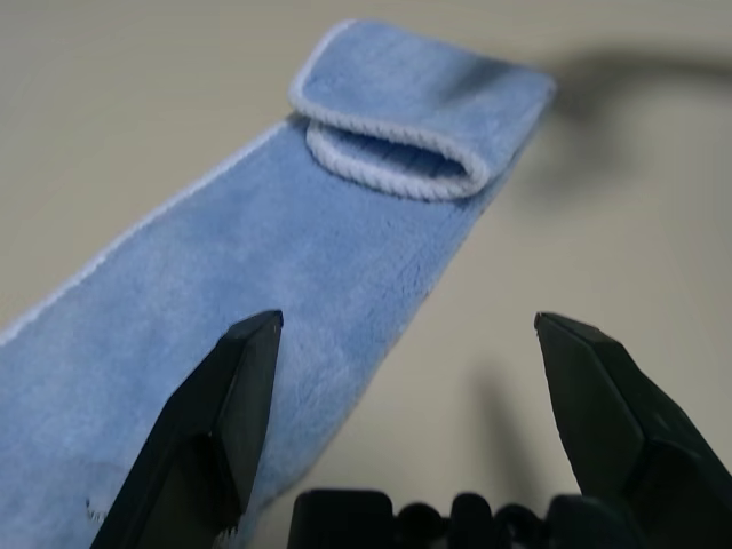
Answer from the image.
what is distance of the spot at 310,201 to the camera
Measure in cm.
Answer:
20.9
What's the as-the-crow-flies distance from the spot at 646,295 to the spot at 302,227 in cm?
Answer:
15.0
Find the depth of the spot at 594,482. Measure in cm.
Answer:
8.9
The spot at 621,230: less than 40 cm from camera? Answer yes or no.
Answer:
Yes.
